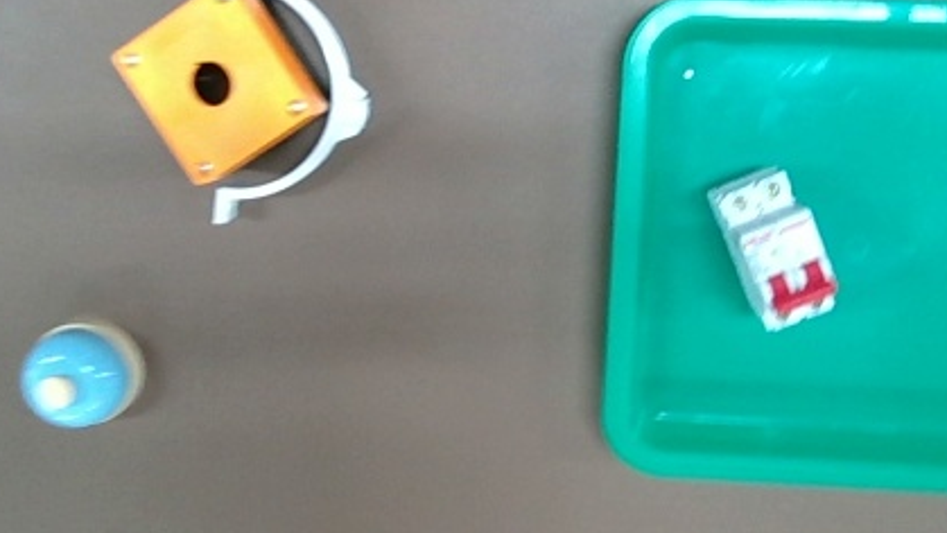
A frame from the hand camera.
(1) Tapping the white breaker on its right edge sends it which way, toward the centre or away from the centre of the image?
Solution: toward the centre
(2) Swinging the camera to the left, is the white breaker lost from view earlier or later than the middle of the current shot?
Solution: earlier
